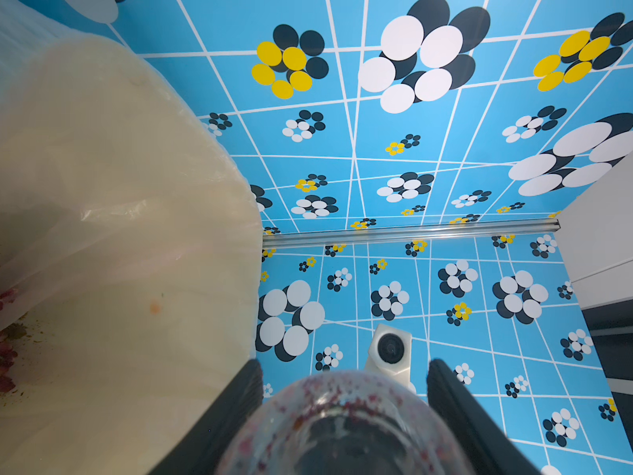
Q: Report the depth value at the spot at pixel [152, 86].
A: The depth is 15.4 centimeters.
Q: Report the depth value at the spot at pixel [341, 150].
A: The depth is 53.0 centimeters.
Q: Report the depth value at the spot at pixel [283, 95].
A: The depth is 42.2 centimeters.
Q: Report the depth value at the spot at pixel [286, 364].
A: The depth is 81.3 centimeters.
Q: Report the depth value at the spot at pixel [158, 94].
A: The depth is 15.8 centimeters.
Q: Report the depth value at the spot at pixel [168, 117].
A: The depth is 17.4 centimeters.
